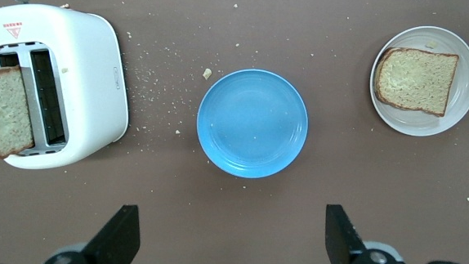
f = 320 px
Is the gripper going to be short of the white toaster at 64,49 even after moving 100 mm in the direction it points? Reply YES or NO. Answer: YES.
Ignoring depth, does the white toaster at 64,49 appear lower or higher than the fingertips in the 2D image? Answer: Higher.
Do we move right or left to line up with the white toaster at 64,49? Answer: Left.
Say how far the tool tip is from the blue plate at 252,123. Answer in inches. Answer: About 16.6 in.
